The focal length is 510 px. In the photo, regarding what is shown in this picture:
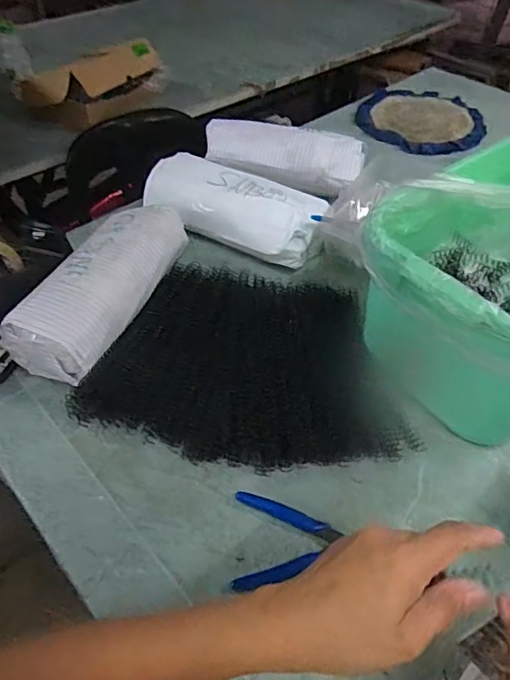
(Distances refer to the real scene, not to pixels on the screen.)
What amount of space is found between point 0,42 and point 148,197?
3.666ft

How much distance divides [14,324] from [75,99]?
3.317 ft

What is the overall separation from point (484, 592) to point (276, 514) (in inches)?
9.13

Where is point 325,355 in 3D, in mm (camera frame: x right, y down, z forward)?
(84, 18, 600)

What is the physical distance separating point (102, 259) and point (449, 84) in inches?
38.88

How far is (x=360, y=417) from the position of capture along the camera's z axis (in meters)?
0.562

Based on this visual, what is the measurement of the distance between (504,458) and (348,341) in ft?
0.677

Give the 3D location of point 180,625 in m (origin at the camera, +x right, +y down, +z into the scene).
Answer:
(-0.044, 0.166, 0.296)

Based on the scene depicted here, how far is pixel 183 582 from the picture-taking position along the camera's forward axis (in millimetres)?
455

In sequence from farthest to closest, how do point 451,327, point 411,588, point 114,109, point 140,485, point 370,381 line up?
point 114,109
point 370,381
point 140,485
point 451,327
point 411,588

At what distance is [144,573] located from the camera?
1.500 feet

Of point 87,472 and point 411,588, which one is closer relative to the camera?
point 411,588

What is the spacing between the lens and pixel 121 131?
1.248 m

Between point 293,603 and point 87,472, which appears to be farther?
point 87,472

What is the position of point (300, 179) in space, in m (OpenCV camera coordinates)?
(0.073, -0.260, 0.824)

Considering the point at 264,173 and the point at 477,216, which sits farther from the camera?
the point at 264,173

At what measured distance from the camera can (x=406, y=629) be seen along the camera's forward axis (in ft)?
0.859

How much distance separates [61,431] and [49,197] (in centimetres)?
117.0

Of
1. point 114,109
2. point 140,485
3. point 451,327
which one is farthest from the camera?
point 114,109

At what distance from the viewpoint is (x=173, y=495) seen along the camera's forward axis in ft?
1.666

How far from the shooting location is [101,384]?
576 mm

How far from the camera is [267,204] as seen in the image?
712 millimetres

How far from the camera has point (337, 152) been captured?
810mm
